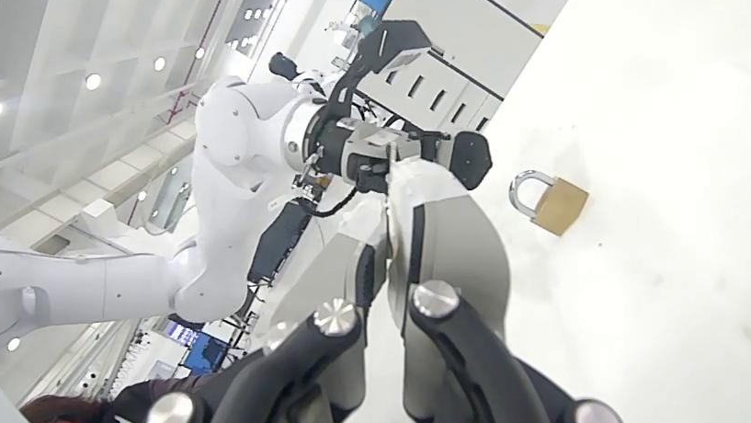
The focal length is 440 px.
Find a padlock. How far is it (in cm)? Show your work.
Location: (563, 200)
Edge pixels: (534, 222), (556, 177)
Size in the image = sqrt((556 - 534)^2 + (222 - 177)^2) = 50 px
Actual size ≈ 4.1 cm
Depth = focal length * actual size / size in the image = 440 * 4.1 / 50 = 36.1 cm
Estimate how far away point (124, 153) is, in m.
5.52
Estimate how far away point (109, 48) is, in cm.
437.3
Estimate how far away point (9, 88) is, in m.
3.50
